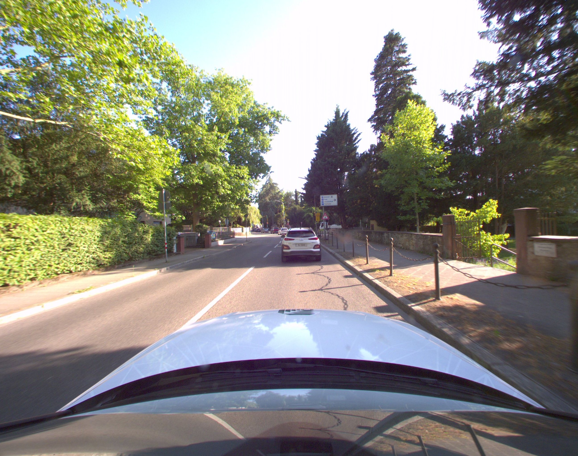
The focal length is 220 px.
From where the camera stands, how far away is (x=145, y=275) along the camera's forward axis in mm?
7939

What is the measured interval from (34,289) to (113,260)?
9.57 feet

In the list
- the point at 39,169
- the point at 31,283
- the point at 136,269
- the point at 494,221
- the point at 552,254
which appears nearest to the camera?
the point at 552,254

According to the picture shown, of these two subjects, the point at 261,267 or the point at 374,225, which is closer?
the point at 261,267

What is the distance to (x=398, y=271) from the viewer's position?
21.1 feet

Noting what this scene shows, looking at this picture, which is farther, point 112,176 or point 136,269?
point 112,176

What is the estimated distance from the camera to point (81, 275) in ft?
24.6

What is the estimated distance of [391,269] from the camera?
6899 mm

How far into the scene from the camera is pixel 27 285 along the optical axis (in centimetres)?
600

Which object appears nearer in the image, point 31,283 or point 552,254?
point 552,254

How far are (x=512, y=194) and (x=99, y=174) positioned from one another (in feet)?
97.7

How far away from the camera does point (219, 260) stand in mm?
11045

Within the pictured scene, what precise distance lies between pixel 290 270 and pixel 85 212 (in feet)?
34.6

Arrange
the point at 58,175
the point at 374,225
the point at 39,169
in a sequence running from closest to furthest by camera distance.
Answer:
the point at 58,175 → the point at 39,169 → the point at 374,225

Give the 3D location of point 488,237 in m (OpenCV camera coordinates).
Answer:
(8.84, 0.48, 9.81)

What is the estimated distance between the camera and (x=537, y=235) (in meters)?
5.14

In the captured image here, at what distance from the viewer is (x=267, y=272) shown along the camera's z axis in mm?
7433

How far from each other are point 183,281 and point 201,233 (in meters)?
13.2

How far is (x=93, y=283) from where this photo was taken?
6.64m

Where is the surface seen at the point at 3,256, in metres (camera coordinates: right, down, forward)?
(-7.38, 0.74, 5.52)

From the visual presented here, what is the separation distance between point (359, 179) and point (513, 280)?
68.7 ft

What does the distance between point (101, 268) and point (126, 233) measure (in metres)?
1.79

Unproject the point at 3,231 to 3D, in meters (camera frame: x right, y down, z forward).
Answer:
(-7.38, 0.12, 5.51)
